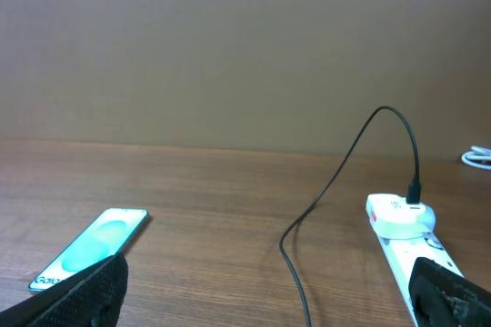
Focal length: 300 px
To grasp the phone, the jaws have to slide left.
